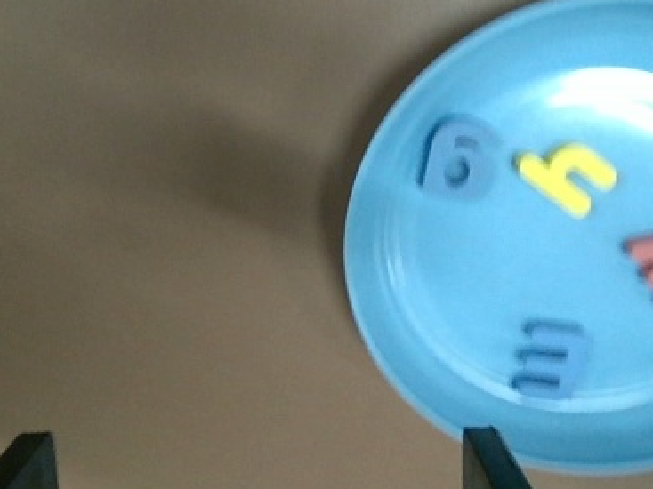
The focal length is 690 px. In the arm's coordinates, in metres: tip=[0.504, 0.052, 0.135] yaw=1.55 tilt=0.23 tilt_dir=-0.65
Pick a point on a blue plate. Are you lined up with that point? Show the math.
Blue plate: at (609, 221)
Where the gripper would land: (321, 231)
Offset right in the image ≈ 0.116 m
Offset up in the image ≈ 0.010 m
Image right, in the arm's axes = (cos(yaw), sin(yaw)) = (cos(1.55), sin(1.55)) = (0.021, 1.000)
Image up, in the arm's axes = (-sin(yaw), cos(yaw)) = (-1.000, 0.021)
Move = offset right · image right + offset up · image up = 0.116 · (0.021, 1.000) + 0.010 · (-1.000, 0.021) = (-0.008, 0.116) m
Goal = tip + move = (0.504, 0.052) + (-0.008, 0.116) = (0.496, 0.168) m
Length of the move = √((-0.008)² + 0.116²) = 0.116 m
Lined up (within 0.02 m)? 0.116 ≥ 0.02, so no
